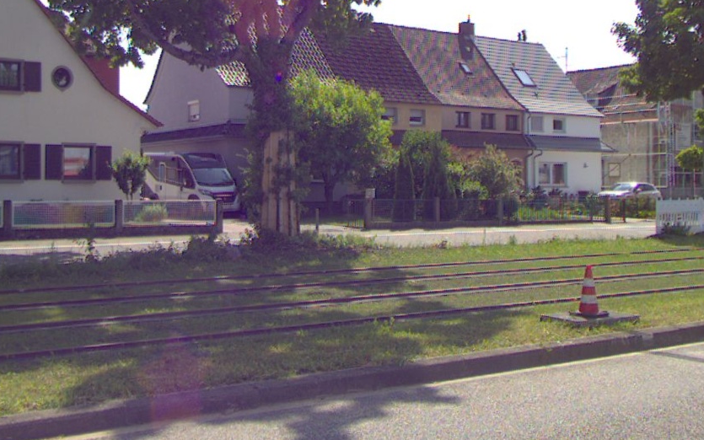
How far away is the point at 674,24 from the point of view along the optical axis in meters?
26.1

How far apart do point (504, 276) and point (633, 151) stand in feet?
153

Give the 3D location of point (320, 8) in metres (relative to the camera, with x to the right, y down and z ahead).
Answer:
(-0.74, -4.64, 18.77)

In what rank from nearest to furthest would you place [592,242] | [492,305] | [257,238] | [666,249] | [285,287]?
1. [492,305]
2. [285,287]
3. [257,238]
4. [666,249]
5. [592,242]

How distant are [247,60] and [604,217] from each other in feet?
72.5

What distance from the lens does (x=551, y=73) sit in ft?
176

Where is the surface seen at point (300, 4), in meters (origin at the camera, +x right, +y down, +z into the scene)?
(-1.16, -4.58, 18.14)

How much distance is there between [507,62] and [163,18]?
37983mm

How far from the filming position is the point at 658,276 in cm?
1394

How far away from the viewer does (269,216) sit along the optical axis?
17.8 metres

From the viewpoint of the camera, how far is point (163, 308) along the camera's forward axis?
9515mm

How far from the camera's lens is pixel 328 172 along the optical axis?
35.2m

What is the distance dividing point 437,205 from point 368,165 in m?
6.14

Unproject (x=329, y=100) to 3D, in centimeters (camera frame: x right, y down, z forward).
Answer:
(-98, -475, 3430)

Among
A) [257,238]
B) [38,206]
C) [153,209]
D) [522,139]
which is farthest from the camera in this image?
[522,139]

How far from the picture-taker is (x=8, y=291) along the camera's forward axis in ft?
35.6

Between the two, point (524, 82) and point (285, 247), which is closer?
point (285, 247)

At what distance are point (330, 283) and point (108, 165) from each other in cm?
1804

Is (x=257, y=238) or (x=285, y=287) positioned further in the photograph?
(x=257, y=238)

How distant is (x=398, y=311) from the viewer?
9.79m

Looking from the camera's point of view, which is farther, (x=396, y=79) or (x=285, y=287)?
(x=396, y=79)

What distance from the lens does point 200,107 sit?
3866 centimetres

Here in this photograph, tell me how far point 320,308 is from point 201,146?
86.2 ft
